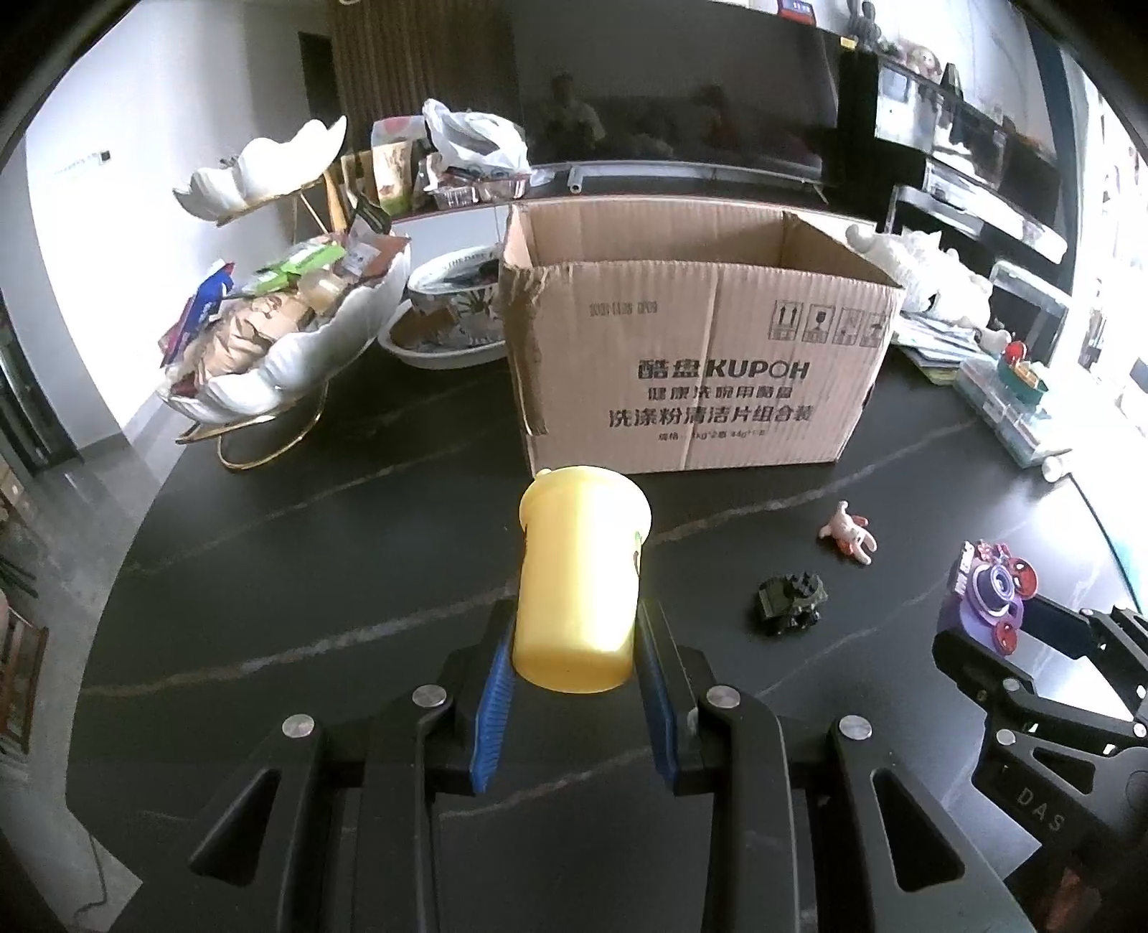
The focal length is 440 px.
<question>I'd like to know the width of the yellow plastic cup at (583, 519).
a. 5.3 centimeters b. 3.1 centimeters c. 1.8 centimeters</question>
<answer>b</answer>
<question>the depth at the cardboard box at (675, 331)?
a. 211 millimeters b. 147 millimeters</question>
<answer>a</answer>
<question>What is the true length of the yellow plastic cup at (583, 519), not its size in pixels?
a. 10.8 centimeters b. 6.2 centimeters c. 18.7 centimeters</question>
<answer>b</answer>
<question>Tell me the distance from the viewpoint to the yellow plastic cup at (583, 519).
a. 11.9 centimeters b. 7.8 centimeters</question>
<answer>a</answer>
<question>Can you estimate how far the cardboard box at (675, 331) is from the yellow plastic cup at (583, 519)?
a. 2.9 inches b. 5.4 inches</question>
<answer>b</answer>
